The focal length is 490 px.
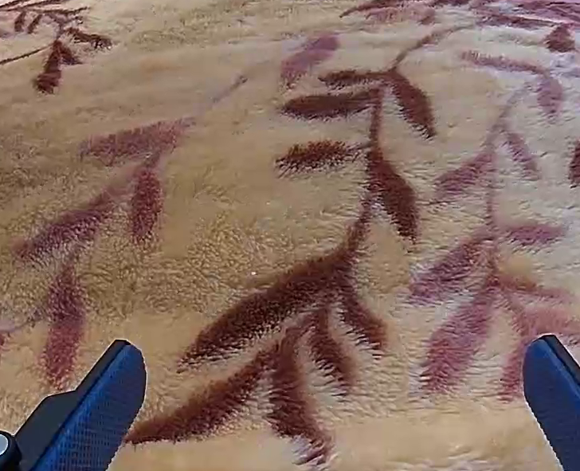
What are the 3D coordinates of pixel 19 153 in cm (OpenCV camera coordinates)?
(-13.3, -3.8, 21.2)

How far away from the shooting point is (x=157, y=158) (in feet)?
0.68

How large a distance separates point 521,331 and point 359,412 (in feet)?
0.21

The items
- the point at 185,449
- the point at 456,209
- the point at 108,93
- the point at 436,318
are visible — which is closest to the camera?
the point at 185,449

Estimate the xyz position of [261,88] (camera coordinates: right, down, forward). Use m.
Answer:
(-0.015, -0.074, 0.241)

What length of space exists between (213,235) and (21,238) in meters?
0.09

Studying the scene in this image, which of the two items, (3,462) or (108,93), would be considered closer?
(3,462)

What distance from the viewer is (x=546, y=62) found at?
0.26 metres

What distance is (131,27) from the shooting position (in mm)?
319

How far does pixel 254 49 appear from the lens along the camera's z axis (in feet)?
0.90

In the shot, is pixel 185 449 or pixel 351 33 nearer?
pixel 185 449

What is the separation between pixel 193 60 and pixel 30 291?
163mm

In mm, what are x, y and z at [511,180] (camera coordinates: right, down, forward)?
(97, -24, 198)

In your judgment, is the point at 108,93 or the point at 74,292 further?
the point at 108,93

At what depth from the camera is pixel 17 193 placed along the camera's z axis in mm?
199

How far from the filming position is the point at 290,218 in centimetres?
18.5

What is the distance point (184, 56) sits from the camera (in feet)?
0.90

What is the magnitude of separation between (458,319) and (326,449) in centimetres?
6.6

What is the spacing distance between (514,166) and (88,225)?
0.606 ft

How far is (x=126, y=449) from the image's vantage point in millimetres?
123

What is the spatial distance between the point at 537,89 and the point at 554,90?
1.1 centimetres

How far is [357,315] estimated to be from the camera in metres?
0.16

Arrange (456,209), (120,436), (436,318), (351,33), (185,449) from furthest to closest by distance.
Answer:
(351,33) → (456,209) → (436,318) → (185,449) → (120,436)
